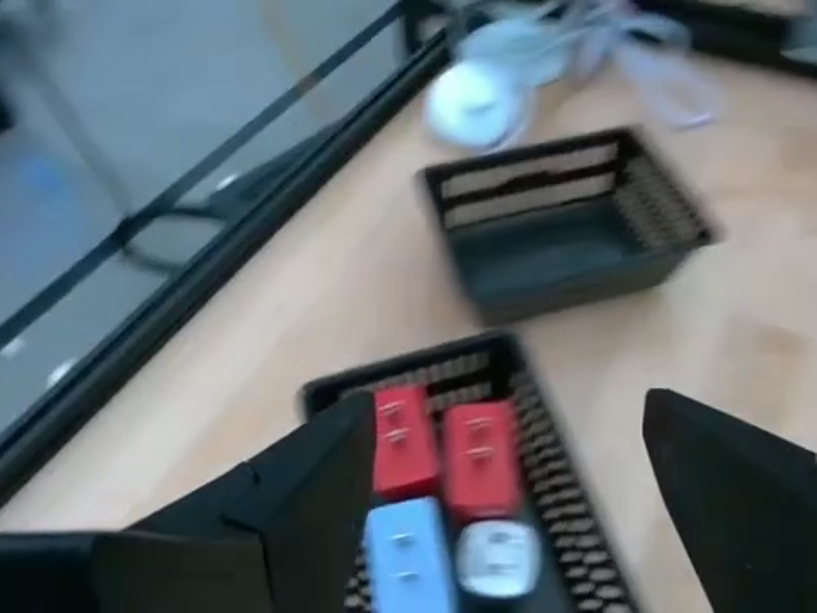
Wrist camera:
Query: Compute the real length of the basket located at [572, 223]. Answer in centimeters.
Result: 15.6 cm
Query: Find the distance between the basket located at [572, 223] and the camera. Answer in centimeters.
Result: 39.0 cm
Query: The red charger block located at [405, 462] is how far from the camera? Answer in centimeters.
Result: 23.5 cm
